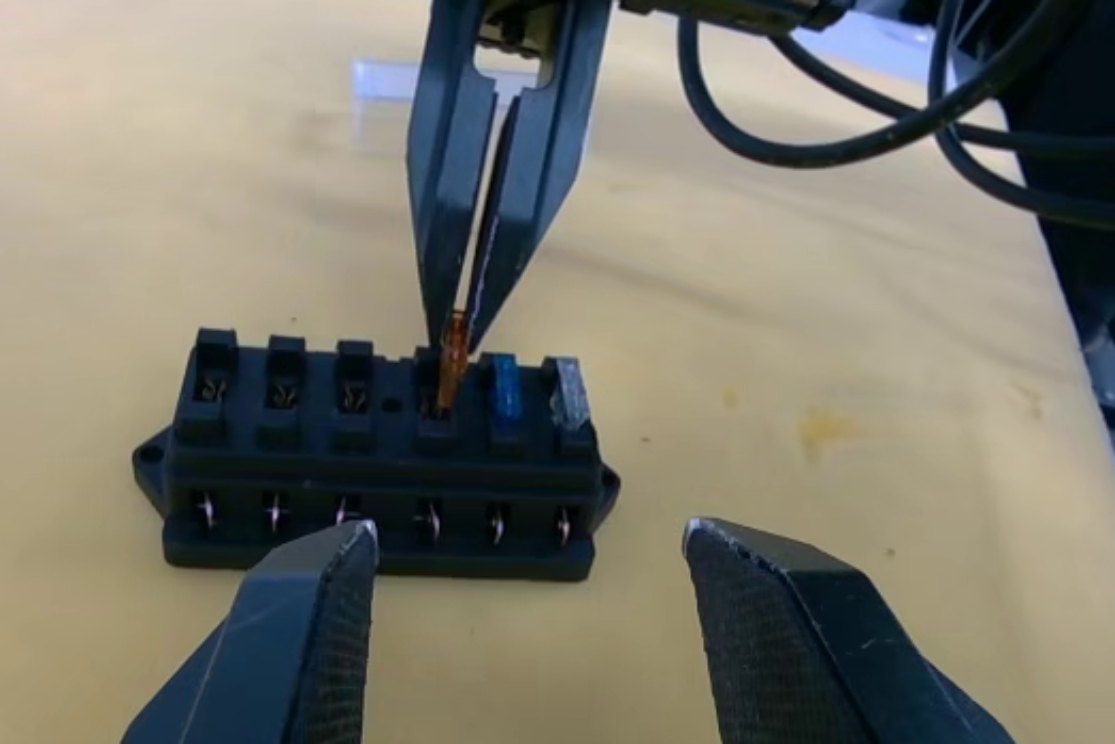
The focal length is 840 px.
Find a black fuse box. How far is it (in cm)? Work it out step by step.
Position in the image: (288, 442)
Edges: (144, 445), (608, 467)
Size in the image = √((608 − 144)² + (467 − 445)²) = 465 px
Real size ≈ 10.6 cm
Distance from the camera = focal length × real size / size in the image = 840 × 10.6 / 465 = 19.1 cm
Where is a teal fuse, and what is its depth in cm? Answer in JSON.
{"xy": [506, 367], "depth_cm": 18.7}
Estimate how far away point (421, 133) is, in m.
0.160
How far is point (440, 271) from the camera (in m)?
0.168
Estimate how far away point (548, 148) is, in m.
0.158
